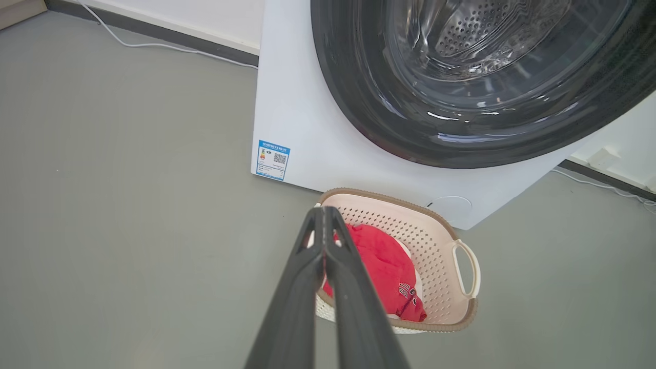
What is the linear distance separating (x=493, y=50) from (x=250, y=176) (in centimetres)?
56.1

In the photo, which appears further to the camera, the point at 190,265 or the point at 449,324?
the point at 190,265

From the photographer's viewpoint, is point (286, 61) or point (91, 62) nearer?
point (286, 61)

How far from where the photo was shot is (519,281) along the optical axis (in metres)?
0.64

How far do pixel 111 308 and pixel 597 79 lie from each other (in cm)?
82.7

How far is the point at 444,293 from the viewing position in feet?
1.54

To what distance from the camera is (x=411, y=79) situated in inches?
15.75

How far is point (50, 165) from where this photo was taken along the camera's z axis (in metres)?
0.52

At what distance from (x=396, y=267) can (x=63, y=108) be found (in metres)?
0.91

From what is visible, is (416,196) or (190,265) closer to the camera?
(190,265)

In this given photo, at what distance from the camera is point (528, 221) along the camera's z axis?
2.648 feet

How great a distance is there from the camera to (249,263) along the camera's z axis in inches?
19.79

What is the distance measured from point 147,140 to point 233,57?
51.0 centimetres

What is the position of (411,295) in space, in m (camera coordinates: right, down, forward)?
(0.169, 0.234, 0.483)

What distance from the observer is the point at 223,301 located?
0.45 metres

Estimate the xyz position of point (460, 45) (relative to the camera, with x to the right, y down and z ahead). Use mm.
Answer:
(212, -205, 381)

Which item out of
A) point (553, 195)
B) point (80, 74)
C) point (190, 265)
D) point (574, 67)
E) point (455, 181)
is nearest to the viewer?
point (574, 67)

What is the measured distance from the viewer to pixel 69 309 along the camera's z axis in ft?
1.24

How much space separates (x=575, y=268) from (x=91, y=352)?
118.8 centimetres

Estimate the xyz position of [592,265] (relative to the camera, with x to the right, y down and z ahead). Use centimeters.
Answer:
(86.3, 29.0, 75.1)

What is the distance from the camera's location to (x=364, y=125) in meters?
0.44

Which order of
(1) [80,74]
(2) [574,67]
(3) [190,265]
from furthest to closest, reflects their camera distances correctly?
(1) [80,74]
(3) [190,265]
(2) [574,67]

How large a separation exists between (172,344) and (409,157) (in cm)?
51.6
